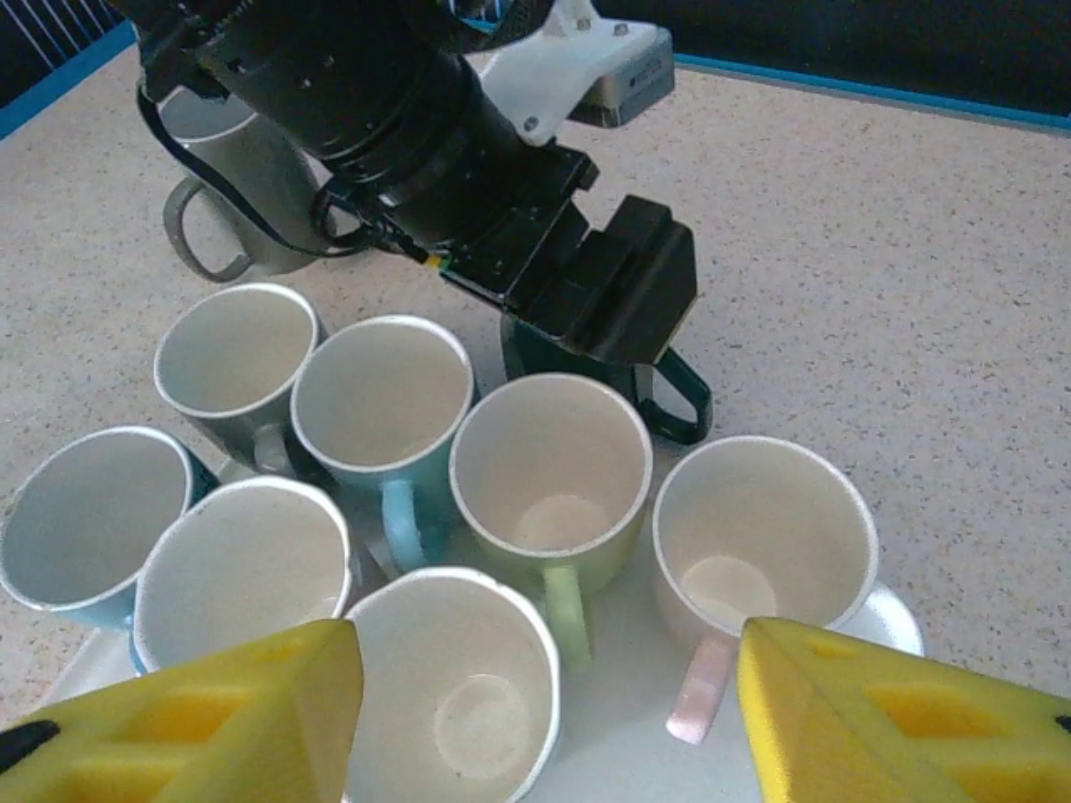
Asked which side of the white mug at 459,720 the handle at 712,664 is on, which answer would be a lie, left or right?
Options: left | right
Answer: left
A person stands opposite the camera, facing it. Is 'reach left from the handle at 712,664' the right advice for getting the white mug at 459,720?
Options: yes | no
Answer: no
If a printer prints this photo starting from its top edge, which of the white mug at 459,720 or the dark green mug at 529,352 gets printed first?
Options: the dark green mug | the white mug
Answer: the dark green mug
